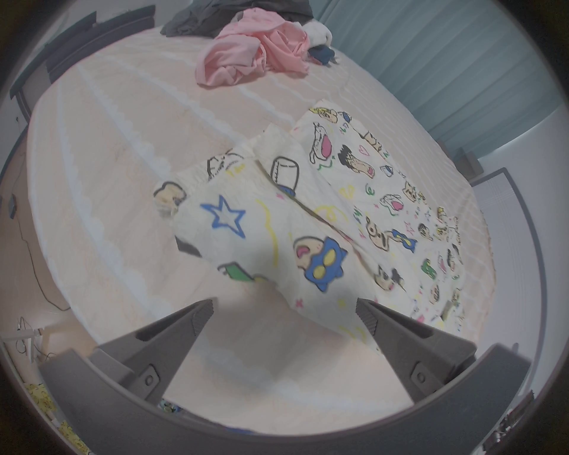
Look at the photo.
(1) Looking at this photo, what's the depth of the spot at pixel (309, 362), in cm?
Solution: Approximately 10.4 cm.
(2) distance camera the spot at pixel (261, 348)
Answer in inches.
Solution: The camera is 3.8 in from the spot at pixel (261, 348).
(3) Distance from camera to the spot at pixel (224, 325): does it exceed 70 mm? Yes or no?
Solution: Yes
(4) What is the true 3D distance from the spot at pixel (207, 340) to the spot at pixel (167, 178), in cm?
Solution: Just about 13.2 cm.
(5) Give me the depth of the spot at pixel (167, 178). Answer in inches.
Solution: It's about 4.3 in away.
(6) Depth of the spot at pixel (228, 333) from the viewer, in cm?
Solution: That's 9.3 cm.
